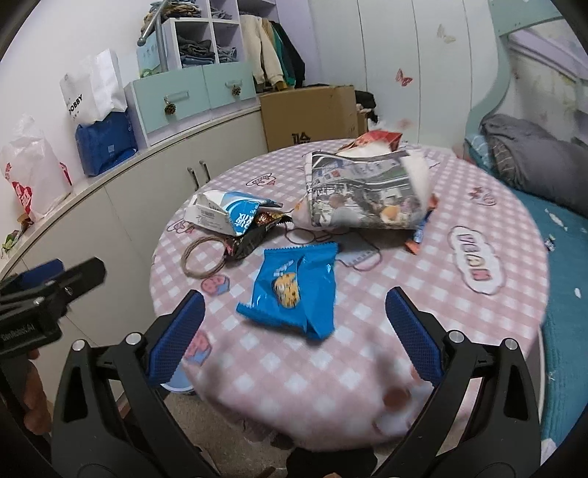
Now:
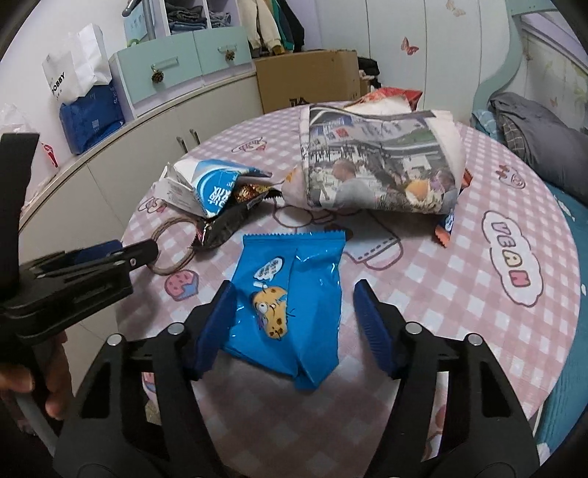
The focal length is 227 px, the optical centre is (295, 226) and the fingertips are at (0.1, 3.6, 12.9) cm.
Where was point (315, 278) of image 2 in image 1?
[318, 274]
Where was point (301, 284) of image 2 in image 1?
[308, 276]
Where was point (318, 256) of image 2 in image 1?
[318, 259]
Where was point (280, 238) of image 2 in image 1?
[291, 250]
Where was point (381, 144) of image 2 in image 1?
[364, 181]
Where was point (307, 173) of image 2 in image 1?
[311, 204]
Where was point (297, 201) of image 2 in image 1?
[303, 224]
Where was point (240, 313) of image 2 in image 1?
[263, 298]
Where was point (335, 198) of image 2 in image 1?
[330, 220]
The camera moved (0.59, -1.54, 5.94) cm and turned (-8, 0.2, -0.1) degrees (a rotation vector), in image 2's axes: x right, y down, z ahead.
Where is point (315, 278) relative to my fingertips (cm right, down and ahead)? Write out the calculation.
Same point in image 1: (318, 274)
Lens distortion: small
Without the rotation = (318, 274) rotated by (8, -0.2, 0.1) degrees = (317, 242)
Shift in y = 242 - 278 = -36 px
Pixels from centre = 242 - 226 = 16 px
Depth = (focal length * move down - pixels from centre * move ahead) / shift = (227 * (-1.54) - 16 * 5.94) / (-36) = (-349.58 - 95.04) / (-36) = -444.62 / (-36) = 12.4 cm
Right of the camera = (x - centre x) * depth / focal length = (315 - 295) * 12.4 / 227 = 1.1 cm
Down from the camera = (y - centre y) * depth / focal length = (278 - 226) * 12.4 / 227 = 2.8 cm
Offset = (right, down, depth) - fingertips = (1.1, 2.8, 12.4) - (0.1, 3.6, 12.9) = (1.0, -0.8, -0.5) cm
Between the fingers? yes
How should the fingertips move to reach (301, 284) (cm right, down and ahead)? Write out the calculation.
Same point in image 1: (308, 276)
Lens distortion: small
Without the rotation = (308, 276) rotated by (8, -0.2, 0.1) degrees = (307, 244)
Shift in y = 244 - 284 = -40 px
Pixels from centre = 244 - 226 = 18 px
Depth = (focal length * move down - pixels from centre * move ahead) / shift = (227 * (-1.54) - 18 * 5.94) / (-40) = (-349.58 - 106.92) / (-40) = -456.5 / (-40) = 11.4 cm
Right of the camera = (x - centre x) * depth / focal length = (301 - 295) * 11.4 / 227 = 0.3 cm
Down from the camera = (y - centre y) * depth / focal length = (284 - 226) * 11.4 / 227 = 2.9 cm
Offset = (right, down, depth) - fingertips = (0.3, 2.9, 11.4) - (0.1, 3.6, 12.9) = (0.2, -0.7, -1.5) cm
Between the fingers? maybe
